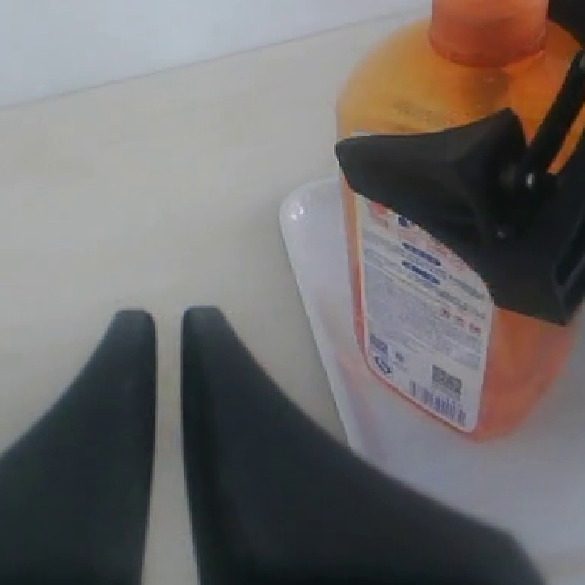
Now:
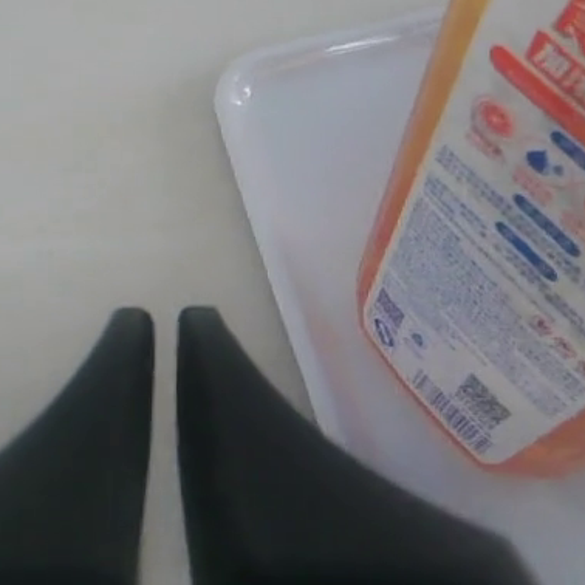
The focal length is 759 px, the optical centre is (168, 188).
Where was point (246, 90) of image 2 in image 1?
[300, 209]
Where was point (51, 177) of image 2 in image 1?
[169, 268]
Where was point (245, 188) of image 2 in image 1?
[299, 276]
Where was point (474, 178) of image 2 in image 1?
[384, 241]
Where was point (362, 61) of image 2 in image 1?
hidden
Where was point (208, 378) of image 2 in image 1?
on the gripper
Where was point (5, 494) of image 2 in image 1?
on the gripper
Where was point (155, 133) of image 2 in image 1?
[240, 241]
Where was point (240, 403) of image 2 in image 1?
on the gripper
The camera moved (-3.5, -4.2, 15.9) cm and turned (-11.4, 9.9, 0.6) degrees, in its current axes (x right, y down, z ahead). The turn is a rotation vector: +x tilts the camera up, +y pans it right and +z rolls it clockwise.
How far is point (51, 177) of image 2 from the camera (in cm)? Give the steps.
In image 1: (169, 268)
Lens distortion: small
With the camera's turn undone = (169, 268) rotated by (11.4, -9.9, -0.6) degrees = (36, 117)
Disparity in y = 117 - 177 = -60 px
Pixels from centre = 117 - 188 = -71 px
Depth = (focal length * move down - pixels from centre * move ahead) / disparity = (759 * (-4.2) - (-71) * 15.9) / (-60) = (-3187.8 - (-1128.9)) / (-60) = -2058.9 / (-60) = 34.3 cm
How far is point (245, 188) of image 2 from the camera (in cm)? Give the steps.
In image 1: (299, 276)
Lens distortion: small
With the camera's turn undone = (299, 276) rotated by (11.4, -9.9, -0.6) degrees = (166, 123)
Disparity in x = 166 - 245 = -79 px
Pixels from centre = 166 - 168 = -2 px
Depth = (focal length * move right - pixels from centre * move ahead) / disparity = (759 * (-3.5) - (-2) * 15.9) / (-79) = (-2656.5 - (-31.8)) / (-79) = -2624.7 / (-79) = 33.2 cm
